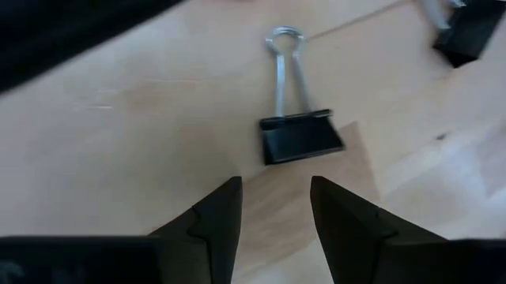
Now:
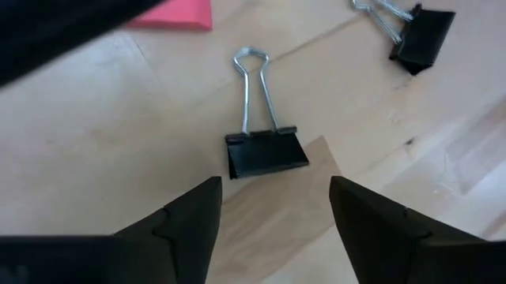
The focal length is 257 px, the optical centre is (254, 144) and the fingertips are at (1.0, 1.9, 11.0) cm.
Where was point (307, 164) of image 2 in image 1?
[339, 149]
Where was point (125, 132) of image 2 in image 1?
[156, 99]
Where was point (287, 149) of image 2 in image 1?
[321, 134]
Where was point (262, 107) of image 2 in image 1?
[295, 89]
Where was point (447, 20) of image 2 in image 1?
[498, 10]
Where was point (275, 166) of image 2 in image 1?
[308, 152]
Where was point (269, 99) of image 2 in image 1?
[303, 81]
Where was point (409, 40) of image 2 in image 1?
[457, 29]
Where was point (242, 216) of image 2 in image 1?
[268, 194]
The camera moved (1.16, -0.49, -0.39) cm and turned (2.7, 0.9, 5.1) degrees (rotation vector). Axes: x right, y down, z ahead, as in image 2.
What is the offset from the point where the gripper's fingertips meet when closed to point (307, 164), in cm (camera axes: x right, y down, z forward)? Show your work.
Same point in image 1: (339, 149)
Lens distortion: small
With the camera's turn undone = (339, 149) rotated by (-2.7, -0.9, -5.1) degrees = (335, 154)
Shift in x = 335 - 307 = 28 px
Pixels from centre = 335 - 254 = 81 px
Depth = (focal length * move right - pixels from centre * move ahead) / shift = (257 * 1.16 - 81 * (-0.39)) / 28 = (298.12 - (-31.59)) / 28 = 329.71 / 28 = 11.8 cm
Right of the camera = (x - centre x) * depth / focal length = (307 - 254) * 11.8 / 257 = 2.4 cm
Down from the camera = (y - centre y) * depth / focal length = (164 - 144) * 11.8 / 257 = 0.9 cm
From the fingertips = (right, down, depth) - fingertips = (2.4, 0.9, 11.8) - (1.0, 1.9, 11.0) = (1.4, -1.0, 0.8) cm
Is that point where the fingertips would close? maybe
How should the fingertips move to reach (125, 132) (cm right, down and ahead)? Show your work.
Same point in image 1: (156, 99)
Lens distortion: small
With the camera's turn undone = (156, 99) rotated by (-2.7, -0.9, -5.1) degrees = (149, 120)
Shift in x = 149 - 125 = 24 px
Pixels from centre = 149 - 254 = -105 px
Depth = (focal length * move right - pixels from centre * move ahead) / shift = (257 * 1.16 - (-105) * (-0.39)) / 24 = (298.12 - 40.95) / 24 = 257.17 / 24 = 10.7 cm
Right of the camera = (x - centre x) * depth / focal length = (125 - 254) * 10.7 / 257 = -5.4 cm
Down from the camera = (y - centre y) * depth / focal length = (132 - 144) * 10.7 / 257 = -0.5 cm
From the fingertips = (right, down, depth) - fingertips = (-5.4, -0.5, 10.7) - (1.0, 1.9, 11.0) = (-6.4, -2.4, -0.3) cm
Is that point where the fingertips would close? no
